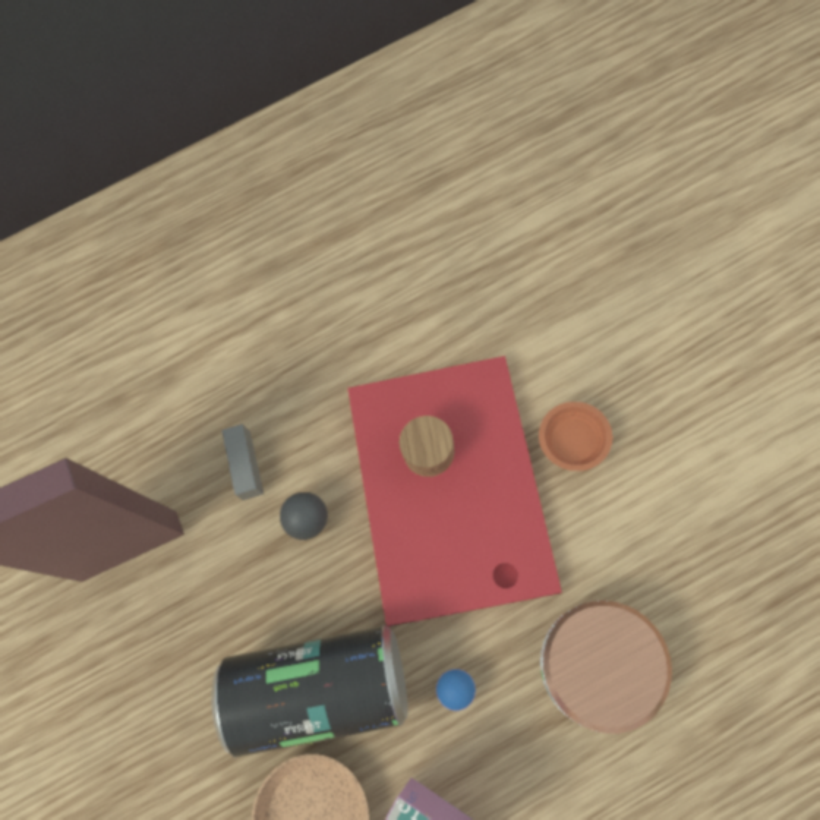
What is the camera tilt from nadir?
19°
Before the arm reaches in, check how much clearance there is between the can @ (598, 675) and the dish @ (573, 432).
96 mm
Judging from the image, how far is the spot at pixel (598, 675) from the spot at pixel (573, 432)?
181 mm
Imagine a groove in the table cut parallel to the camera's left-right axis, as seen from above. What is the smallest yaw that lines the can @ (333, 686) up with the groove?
10°
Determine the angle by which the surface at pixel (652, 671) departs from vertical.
90°
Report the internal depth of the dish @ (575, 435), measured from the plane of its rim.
11 mm
